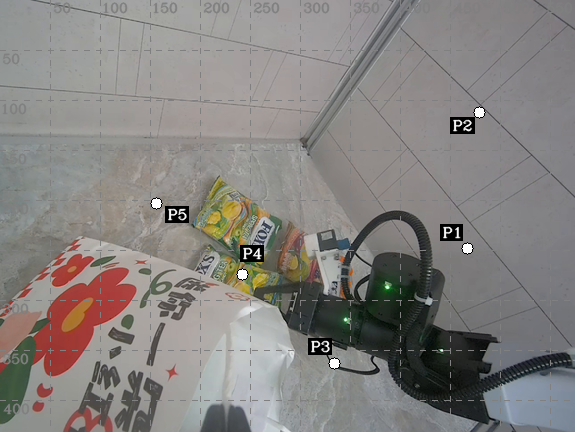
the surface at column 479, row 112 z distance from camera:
26.0 inches.
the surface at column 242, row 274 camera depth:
20.1 inches.
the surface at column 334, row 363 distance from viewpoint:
19.6 inches.
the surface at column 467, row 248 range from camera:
27.0 inches.
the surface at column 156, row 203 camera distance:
20.0 inches.
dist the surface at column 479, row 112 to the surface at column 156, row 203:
24.4 inches.
